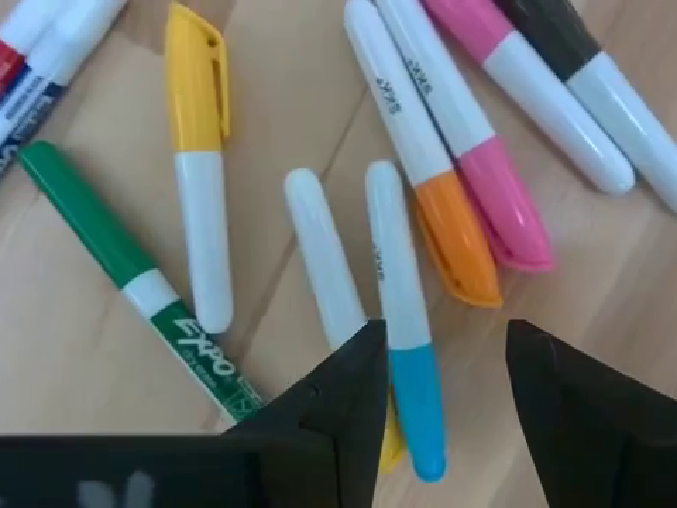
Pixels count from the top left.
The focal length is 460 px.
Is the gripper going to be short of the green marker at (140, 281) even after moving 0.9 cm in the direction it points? yes
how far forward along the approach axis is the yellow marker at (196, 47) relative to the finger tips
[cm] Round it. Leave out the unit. 3
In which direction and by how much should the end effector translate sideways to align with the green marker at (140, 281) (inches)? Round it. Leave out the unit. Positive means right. -3
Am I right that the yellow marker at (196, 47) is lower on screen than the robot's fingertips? no
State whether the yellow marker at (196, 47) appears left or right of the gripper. left
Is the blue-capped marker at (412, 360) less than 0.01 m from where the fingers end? no
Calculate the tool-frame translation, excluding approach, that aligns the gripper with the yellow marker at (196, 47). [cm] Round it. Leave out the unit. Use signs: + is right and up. (-6, 6)
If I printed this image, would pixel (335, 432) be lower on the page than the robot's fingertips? yes
